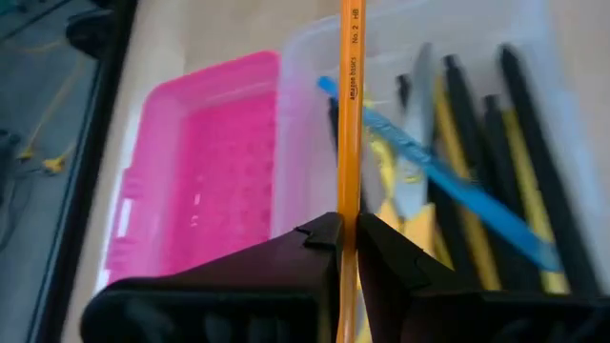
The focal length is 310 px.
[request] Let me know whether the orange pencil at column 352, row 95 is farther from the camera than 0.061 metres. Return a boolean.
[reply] True
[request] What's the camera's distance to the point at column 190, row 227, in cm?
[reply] 23.4 centimetres.
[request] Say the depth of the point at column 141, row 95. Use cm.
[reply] 31.1 centimetres.
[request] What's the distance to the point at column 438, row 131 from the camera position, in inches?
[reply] 6.7 inches.
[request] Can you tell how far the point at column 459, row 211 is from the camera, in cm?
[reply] 15.0 centimetres.
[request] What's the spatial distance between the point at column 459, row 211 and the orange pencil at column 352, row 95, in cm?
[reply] 9.2 centimetres.
